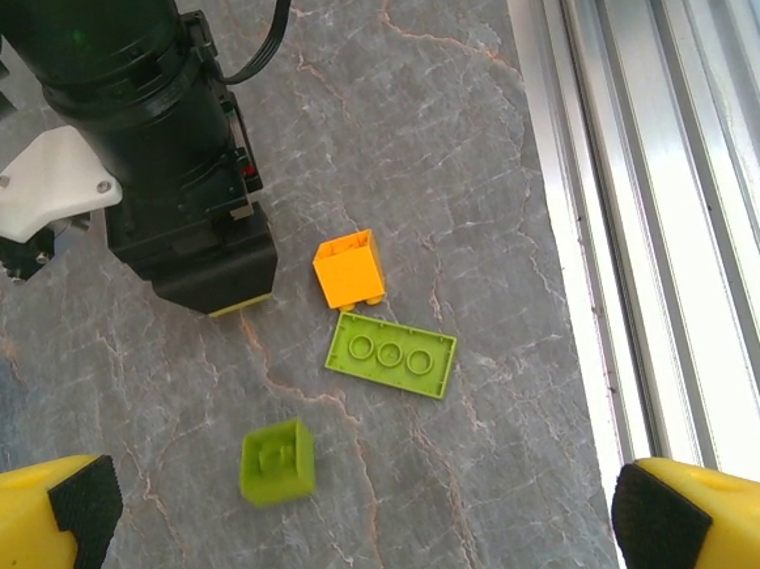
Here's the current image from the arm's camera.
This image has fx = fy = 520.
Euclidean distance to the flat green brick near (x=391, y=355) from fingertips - 18 centimetres
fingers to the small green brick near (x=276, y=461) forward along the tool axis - 12 centimetres
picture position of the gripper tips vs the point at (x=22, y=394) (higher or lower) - lower
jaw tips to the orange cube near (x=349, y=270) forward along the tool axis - 18 centimetres
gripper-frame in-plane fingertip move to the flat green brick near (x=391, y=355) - right: 1 centimetre; down: 8 centimetres
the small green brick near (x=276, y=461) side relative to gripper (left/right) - left
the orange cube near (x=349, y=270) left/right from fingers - left: 1 centimetre
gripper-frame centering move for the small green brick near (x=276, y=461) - left: 4 centimetres; down: 11 centimetres
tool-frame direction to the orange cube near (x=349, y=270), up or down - down
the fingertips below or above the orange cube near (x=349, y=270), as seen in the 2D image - below
